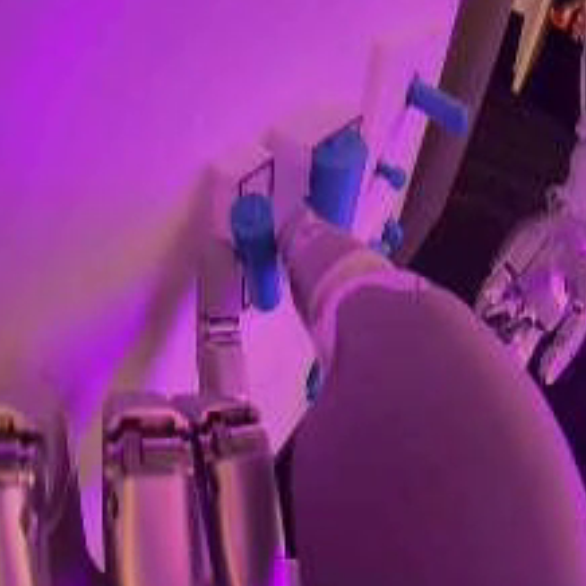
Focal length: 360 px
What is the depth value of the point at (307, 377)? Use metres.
0.357
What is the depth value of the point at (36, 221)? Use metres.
0.078
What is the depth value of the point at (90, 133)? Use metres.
0.082
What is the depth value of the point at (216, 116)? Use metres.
0.116
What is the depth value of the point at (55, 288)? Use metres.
0.089
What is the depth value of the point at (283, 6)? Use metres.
0.117
